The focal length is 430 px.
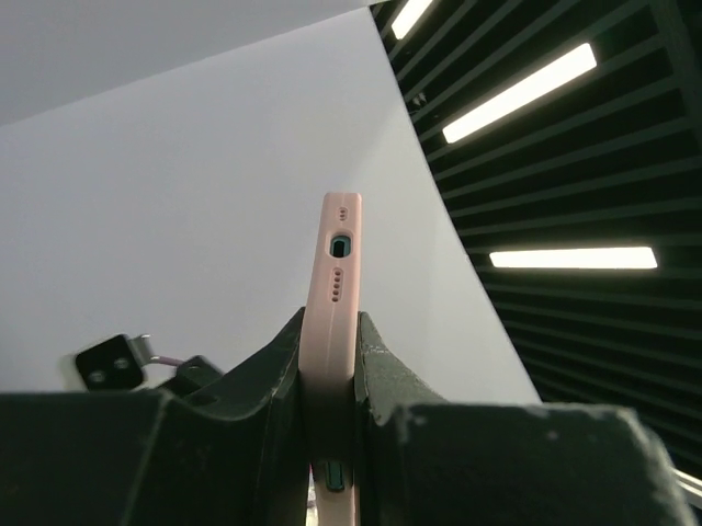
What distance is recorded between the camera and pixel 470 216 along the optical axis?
299.3 cm

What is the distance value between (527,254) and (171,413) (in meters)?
2.767

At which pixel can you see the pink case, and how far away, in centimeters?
(337,247), 12.2 centimeters

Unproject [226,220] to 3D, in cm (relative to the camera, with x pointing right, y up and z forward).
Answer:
(-24.0, 9.3, 84.8)

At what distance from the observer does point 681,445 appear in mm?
2279

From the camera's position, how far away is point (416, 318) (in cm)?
96.8

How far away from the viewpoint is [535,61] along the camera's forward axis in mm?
2013

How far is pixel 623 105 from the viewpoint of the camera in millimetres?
1706

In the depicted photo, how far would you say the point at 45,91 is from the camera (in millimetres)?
690

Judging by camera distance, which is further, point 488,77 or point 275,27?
point 488,77

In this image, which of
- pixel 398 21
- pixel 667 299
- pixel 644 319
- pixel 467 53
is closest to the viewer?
pixel 667 299

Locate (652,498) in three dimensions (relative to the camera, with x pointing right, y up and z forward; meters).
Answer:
(0.021, -0.016, 0.030)

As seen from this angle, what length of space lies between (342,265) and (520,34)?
7.611 feet

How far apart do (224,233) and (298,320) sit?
761mm

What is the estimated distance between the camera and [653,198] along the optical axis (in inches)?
71.16

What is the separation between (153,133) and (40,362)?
1.501ft

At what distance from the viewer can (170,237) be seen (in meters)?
0.815

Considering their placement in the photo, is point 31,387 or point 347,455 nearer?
point 347,455
